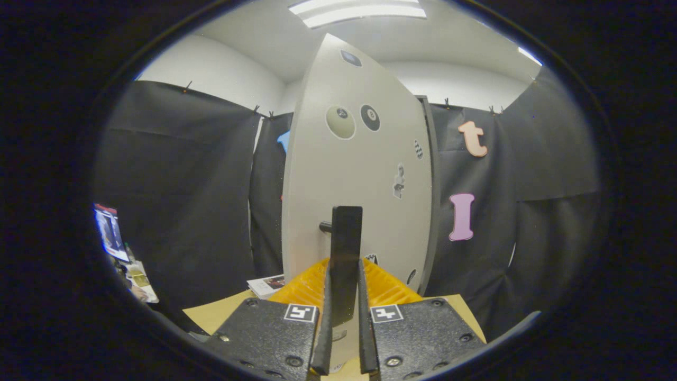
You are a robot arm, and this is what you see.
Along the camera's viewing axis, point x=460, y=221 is 75.9 cm out.
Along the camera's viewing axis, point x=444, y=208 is 80.2 cm out.
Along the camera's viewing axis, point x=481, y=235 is 70.3 cm out.
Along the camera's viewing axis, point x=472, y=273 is 68.5 cm out.
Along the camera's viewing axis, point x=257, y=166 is 114.9 cm out.
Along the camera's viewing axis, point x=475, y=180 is 73.8 cm out.
